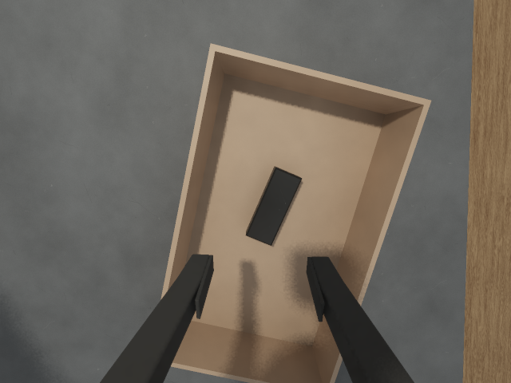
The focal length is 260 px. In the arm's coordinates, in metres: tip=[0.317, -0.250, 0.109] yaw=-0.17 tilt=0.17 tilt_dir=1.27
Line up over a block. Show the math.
Block: at (273, 206)
Spot straight below the gripper: (258, 213)
Gap right in the picture ~ 0.014 m
Gap up in the picture ~ 0.006 m
Picture right, in the arm's axes = (cos(yaw), sin(yaw)) = (cos(-0.17), sin(-0.17)) = (0.986, -0.169)
Picture up, in the arm's axes = (-sin(yaw), cos(yaw)) = (0.169, 0.986)
Move = gap right * picture right + gap up * picture up = 0.014 * (0.986, -0.169) + 0.006 * (0.169, 0.986) = (0.015, 0.004) m
New position = tip + move = (0.317, -0.250) + (0.015, 0.004) = (0.332, -0.246) m
Length of the move = sqrt(0.015**2 + 0.004**2) = 0.016 m
Lined up before the move (within 0.02 m)? 0.016 < 0.02, so yes
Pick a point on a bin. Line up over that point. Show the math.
Bin: at (324, 217)
Spot straight below the gripper: (258, 213)
Gap right in the picture ~ 0.065 m
Gap up in the picture ~ -0.008 m
Picture right, in the arm's axes = (cos(yaw), sin(yaw)) = (cos(-0.17), sin(-0.17)) = (0.986, -0.169)
Picture up, in the arm's axes = (-sin(yaw), cos(yaw)) = (0.169, 0.986)
Move = gap right * picture right + gap up * picture up = 0.065 * (0.986, -0.169) + (-0.008) * (0.169, 0.986) = (0.063, -0.019) m
New position = tip + move = (0.317, -0.250) + (0.063, -0.019) = (0.380, -0.269) m
Length of the move = sqrt(0.063**2 + (-0.019)**2) = 0.066 m
Lined up before the move (within 0.02 m)? 0.066 >= 0.02, so no
